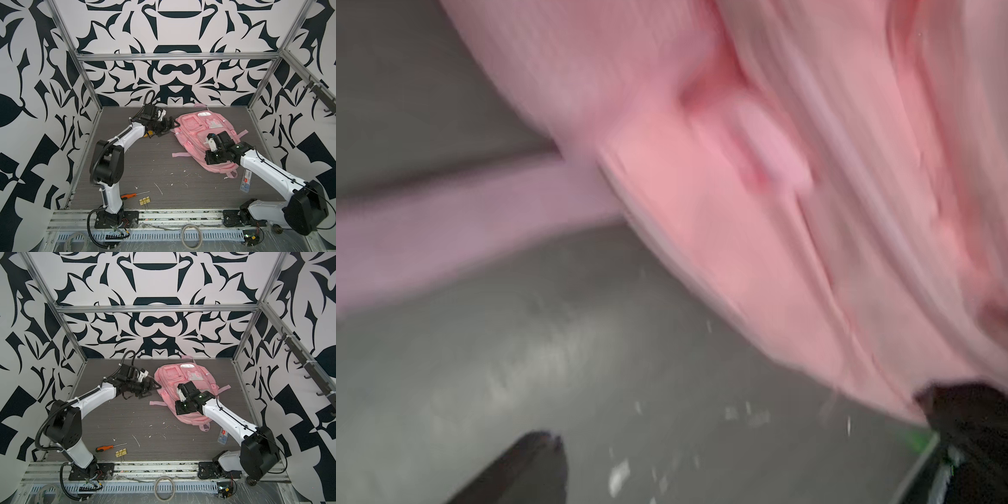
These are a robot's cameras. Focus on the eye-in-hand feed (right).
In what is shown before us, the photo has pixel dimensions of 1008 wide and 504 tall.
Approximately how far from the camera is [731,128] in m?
0.18

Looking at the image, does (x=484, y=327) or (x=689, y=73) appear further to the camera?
(x=484, y=327)

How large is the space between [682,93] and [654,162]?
2.2 cm

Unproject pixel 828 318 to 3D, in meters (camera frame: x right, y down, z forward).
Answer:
(0.057, 0.022, 0.209)

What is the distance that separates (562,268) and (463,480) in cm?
7.1

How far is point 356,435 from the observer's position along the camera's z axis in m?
0.21

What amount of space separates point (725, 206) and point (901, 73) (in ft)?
0.23

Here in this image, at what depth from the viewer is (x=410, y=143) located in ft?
0.66

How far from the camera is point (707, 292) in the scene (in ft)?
0.69

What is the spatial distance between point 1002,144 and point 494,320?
183 mm

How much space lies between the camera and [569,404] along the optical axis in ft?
0.85

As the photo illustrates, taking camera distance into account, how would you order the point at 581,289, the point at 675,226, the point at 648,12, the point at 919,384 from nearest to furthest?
the point at 648,12 → the point at 675,226 → the point at 919,384 → the point at 581,289

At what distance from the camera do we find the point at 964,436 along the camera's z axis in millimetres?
212

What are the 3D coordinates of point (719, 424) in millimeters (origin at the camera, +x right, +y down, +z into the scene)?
(28, 80, 319)

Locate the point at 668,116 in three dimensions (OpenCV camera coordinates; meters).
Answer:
(0.000, -0.039, 0.180)

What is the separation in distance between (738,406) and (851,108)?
0.667 ft

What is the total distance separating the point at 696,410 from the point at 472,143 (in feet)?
0.53

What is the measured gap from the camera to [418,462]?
0.750 ft

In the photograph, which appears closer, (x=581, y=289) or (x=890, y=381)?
(x=890, y=381)

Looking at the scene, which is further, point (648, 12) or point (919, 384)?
point (919, 384)

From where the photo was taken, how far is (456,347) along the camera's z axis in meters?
0.23

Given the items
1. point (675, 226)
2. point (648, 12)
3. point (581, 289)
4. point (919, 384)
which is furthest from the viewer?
point (581, 289)

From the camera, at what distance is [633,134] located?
18.0cm
